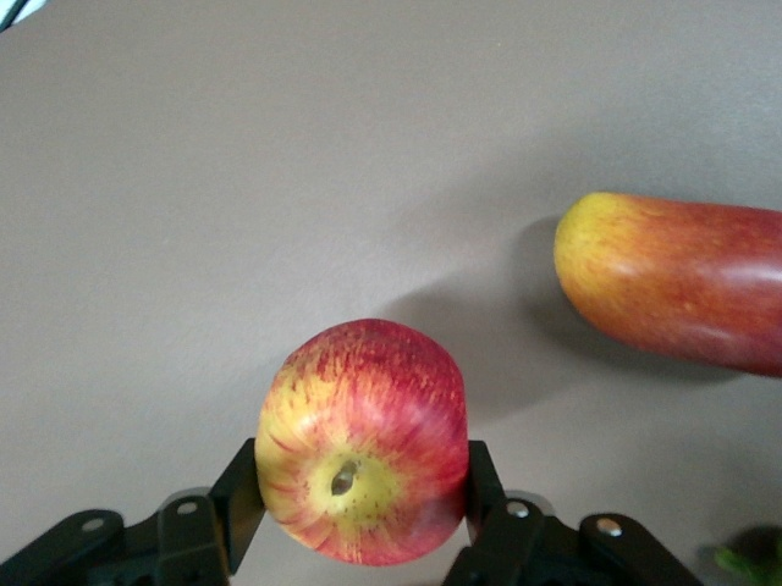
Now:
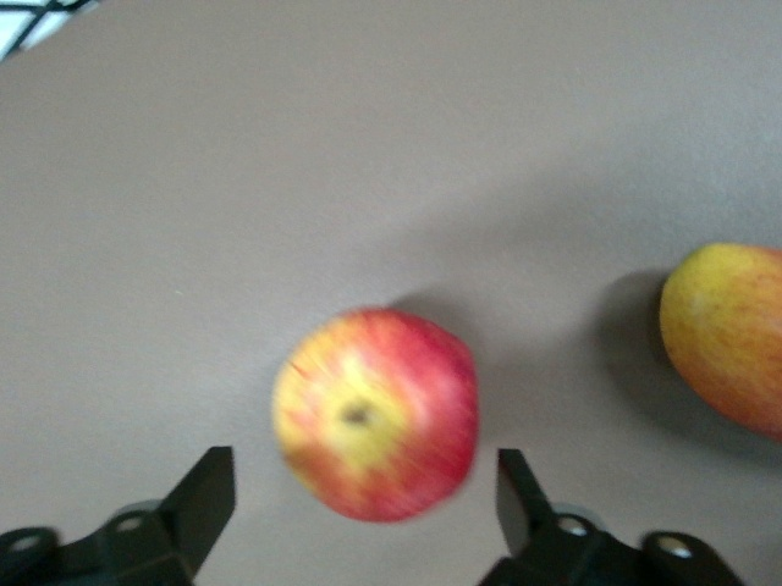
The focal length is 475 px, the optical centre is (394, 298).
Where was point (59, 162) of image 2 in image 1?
[53, 130]
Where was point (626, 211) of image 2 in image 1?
[535, 167]
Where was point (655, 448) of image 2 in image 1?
[557, 362]
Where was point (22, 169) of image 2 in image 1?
[21, 136]
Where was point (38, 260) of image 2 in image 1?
[41, 217]
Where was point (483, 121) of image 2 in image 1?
[417, 90]
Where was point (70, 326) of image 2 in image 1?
[73, 274]
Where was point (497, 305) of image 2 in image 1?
[431, 248]
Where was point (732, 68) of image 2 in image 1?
[623, 44]
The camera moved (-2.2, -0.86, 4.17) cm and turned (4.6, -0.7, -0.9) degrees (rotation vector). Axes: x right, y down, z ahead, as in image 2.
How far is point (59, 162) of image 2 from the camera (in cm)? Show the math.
In image 1: (53, 130)
Lens distortion: small
Without the rotation = (53, 130) rotated by (-4.6, 0.7, 0.9) degrees = (72, 168)
Disparity in x = 72 - 59 = 13 px
Pixels from centre = 72 - 394 = -322 px
Depth = (focal length * move right - pixels from centre * move ahead) / disparity = (475 * (-2.2) - (-322) * 4.17) / 13 = (-1045 - (-1342.74)) / 13 = 297.74 / 13 = 22.9 cm
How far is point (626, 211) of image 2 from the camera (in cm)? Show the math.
In image 1: (535, 167)
Lens distortion: small
Without the rotation = (535, 167) rotated by (-4.6, 0.7, 0.9) degrees = (540, 209)
Disparity in x = 540 - 626 = -86 px
Pixels from centre = 540 - 394 = 146 px
Depth = (focal length * move right - pixels from centre * move ahead) / disparity = (475 * (-2.2) - 146 * 4.17) / (-86) = (-1045 - 608.82) / (-86) = -1653.82 / (-86) = 19.2 cm
